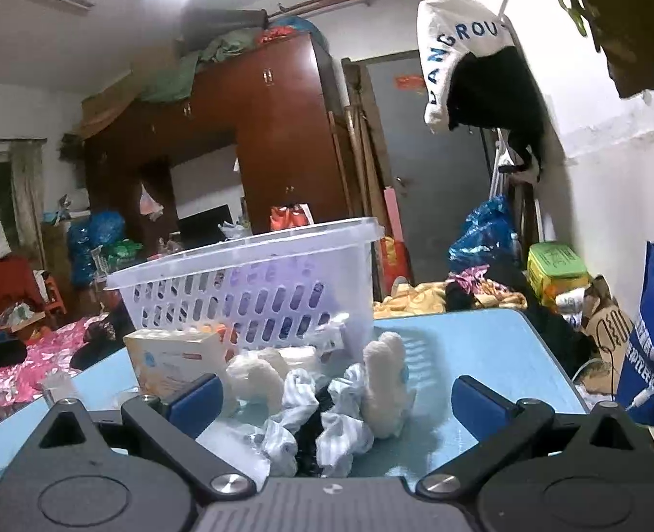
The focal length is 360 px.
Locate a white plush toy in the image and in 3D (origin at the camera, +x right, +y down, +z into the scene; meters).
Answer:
(385, 379), at (0.035, 0.067, 0.205)

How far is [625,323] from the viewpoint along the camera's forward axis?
0.706 m

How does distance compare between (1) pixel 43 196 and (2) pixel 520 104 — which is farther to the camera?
(1) pixel 43 196

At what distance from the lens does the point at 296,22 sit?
2578 mm

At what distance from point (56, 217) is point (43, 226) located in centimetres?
21.6

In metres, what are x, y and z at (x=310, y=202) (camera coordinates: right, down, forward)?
(-0.120, -0.468, 2.633)

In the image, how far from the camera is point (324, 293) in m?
0.300

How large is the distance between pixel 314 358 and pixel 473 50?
55.28 inches

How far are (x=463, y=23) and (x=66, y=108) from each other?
4.373 metres

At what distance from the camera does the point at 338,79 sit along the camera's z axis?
2.891m

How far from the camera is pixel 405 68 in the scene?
254.2cm

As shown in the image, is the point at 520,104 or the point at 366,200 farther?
the point at 366,200

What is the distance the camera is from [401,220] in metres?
2.775

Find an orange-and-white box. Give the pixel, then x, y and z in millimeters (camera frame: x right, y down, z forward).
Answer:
(173, 361), at (-137, 83, 292)

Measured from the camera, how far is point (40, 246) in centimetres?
291.3

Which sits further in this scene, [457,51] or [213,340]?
[457,51]

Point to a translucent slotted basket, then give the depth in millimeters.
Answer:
[246, 288], 303 millimeters

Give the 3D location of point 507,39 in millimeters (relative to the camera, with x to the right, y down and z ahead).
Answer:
(733, -958, 1143)

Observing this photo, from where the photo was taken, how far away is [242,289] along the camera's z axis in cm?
30.4

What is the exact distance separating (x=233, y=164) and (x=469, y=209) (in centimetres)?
214.5

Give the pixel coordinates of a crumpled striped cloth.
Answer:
[338,428]
